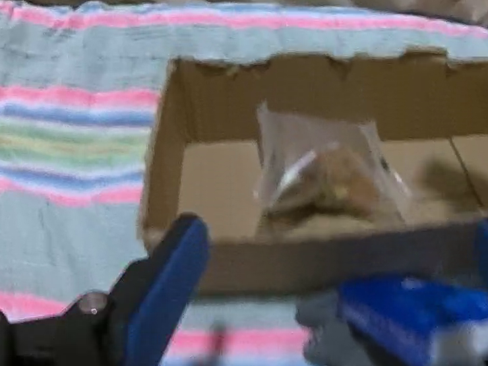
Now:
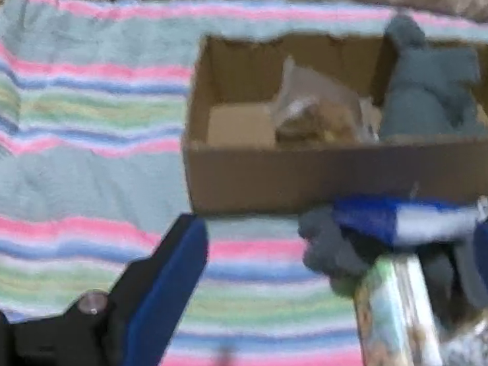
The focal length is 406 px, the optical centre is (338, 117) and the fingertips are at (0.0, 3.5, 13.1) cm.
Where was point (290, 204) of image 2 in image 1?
[283, 287]
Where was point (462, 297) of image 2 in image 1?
out of view
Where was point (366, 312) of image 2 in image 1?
out of view
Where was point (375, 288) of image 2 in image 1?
out of view
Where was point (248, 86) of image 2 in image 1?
[229, 120]
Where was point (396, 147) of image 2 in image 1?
[426, 230]
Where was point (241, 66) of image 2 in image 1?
[220, 96]
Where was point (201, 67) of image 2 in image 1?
[168, 101]
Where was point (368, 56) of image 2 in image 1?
[380, 80]
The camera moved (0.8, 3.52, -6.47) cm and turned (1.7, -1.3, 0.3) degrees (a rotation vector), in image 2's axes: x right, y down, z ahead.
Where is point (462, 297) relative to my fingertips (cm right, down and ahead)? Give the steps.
Match in image 1: out of view, so can't triangulate
Estimated depth ≈ 20.4 cm
Right of the camera ≈ 7.0 cm
Down from the camera ≈ 10.1 cm
From the fingertips = (right, down, depth) - fingertips = (7.0, 10.1, 20.4) - (0.0, 3.5, 13.1) = (7.0, 6.6, 7.3) cm
Between the fingers? no
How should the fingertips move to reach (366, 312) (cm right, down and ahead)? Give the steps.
Match in image 1: out of view, so can't triangulate
Estimated depth ≈ 19.4 cm
Right of the camera ≈ 1.5 cm
Down from the camera ≈ 10.2 cm
From the fingertips = (right, down, depth) - fingertips = (1.5, 10.2, 19.4) - (0.0, 3.5, 13.1) = (1.5, 6.7, 6.3) cm
Between the fingers? no
